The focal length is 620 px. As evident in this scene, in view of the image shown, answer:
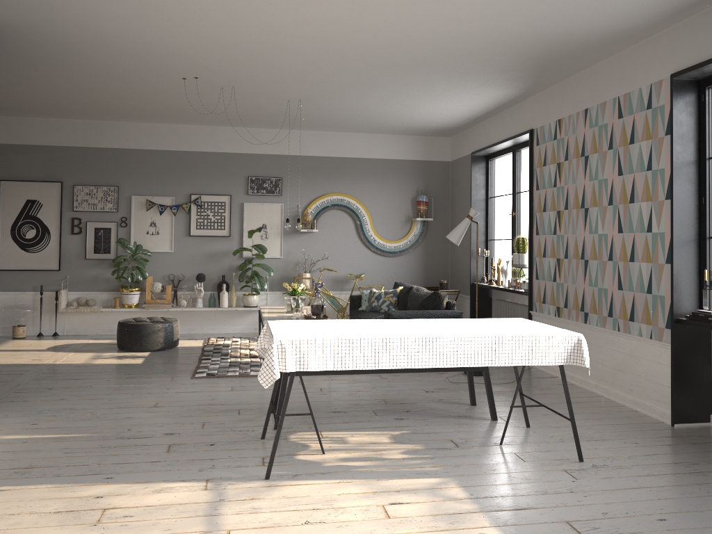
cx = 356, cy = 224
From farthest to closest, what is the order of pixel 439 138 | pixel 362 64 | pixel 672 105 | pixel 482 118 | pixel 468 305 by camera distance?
pixel 439 138
pixel 468 305
pixel 482 118
pixel 362 64
pixel 672 105

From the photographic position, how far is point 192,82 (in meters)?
6.51

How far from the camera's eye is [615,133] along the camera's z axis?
5.36 meters

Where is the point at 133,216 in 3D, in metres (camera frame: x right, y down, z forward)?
(-3.14, -0.12, 8.70)

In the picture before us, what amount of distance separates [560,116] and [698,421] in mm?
3138

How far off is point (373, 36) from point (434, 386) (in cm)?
317

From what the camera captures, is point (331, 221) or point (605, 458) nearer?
point (605, 458)

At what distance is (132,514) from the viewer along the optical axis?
2954 mm

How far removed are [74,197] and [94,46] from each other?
12.5 feet

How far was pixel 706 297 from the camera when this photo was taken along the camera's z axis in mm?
4415

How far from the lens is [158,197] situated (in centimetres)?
876

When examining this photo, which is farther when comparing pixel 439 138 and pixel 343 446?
pixel 439 138

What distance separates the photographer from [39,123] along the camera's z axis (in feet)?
28.0

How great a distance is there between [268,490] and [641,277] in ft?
11.2

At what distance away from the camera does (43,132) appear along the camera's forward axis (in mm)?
8539

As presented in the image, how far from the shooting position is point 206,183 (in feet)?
29.2

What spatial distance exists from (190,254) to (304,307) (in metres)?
2.18

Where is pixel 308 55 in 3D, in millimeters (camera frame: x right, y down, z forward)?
(-429, -1522, 5541)

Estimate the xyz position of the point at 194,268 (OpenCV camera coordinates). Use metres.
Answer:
(-2.33, 0.62, 8.86)

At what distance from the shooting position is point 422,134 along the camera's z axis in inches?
370

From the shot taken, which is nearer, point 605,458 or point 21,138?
point 605,458

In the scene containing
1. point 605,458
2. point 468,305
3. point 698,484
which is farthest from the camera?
point 468,305

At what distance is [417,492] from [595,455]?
1.34 meters
